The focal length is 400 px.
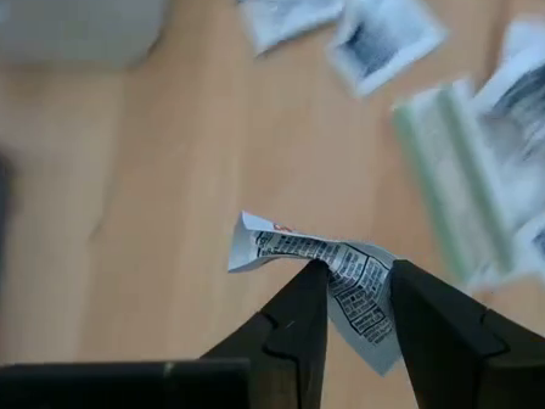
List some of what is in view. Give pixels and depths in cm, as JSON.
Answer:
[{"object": "crumpled white printed packet", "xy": [335, 274], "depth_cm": 10.4}]

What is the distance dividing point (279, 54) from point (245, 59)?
0.059ft

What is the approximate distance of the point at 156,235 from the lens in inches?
7.95

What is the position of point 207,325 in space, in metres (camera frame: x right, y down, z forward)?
(-0.030, 0.056, 0.188)

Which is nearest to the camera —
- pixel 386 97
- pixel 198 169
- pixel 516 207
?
pixel 516 207

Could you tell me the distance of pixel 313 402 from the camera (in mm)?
74

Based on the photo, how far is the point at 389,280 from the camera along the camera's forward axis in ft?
0.33

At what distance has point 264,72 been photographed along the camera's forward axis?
199mm

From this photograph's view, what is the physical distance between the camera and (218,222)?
194 mm

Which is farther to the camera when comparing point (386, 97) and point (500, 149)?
point (386, 97)

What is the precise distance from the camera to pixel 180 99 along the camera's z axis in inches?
8.27

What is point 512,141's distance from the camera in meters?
0.16

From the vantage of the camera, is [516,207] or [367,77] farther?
[367,77]

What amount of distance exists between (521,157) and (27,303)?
0.814 ft

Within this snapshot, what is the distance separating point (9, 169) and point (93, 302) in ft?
0.30

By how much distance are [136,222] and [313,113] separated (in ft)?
0.34

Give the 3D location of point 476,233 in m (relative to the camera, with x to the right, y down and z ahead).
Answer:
(0.087, 0.012, 0.159)

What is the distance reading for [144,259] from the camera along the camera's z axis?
202 mm
